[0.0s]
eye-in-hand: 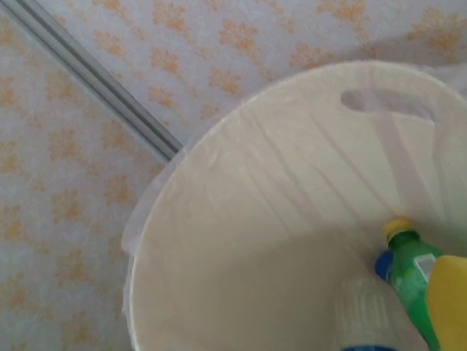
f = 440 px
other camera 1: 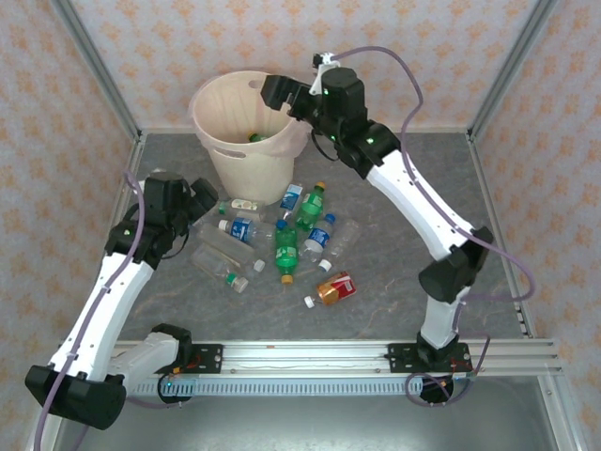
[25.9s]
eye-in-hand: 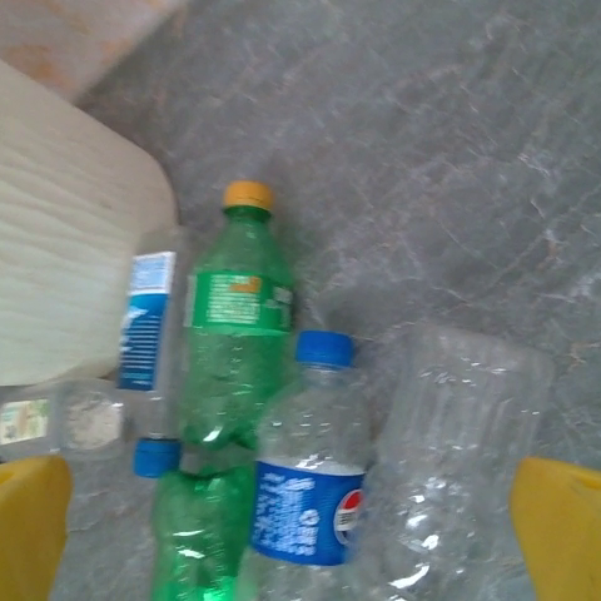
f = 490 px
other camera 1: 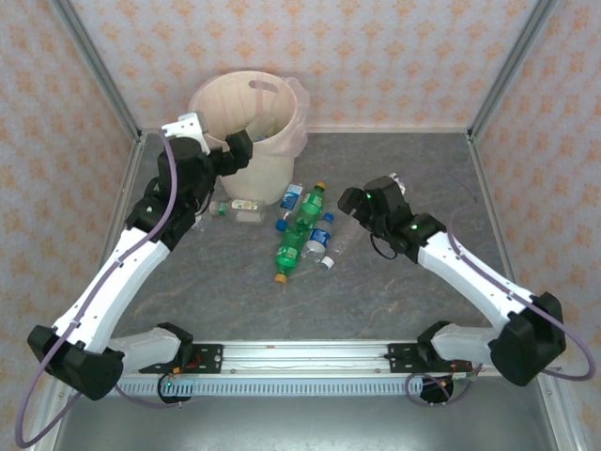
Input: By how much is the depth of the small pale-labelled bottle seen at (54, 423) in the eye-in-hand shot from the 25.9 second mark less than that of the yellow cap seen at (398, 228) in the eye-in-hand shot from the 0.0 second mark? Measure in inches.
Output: 5 in
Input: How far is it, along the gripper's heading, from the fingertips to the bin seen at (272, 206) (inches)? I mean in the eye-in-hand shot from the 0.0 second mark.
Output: 11 in
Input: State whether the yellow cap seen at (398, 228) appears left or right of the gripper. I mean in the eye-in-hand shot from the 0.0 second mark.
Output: right
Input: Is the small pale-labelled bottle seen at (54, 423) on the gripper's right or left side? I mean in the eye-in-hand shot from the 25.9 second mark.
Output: left
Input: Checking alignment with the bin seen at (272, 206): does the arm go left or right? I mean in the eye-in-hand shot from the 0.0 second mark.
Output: right
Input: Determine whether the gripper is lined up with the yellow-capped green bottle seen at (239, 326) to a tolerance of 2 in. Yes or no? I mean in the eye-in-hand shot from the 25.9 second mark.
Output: no
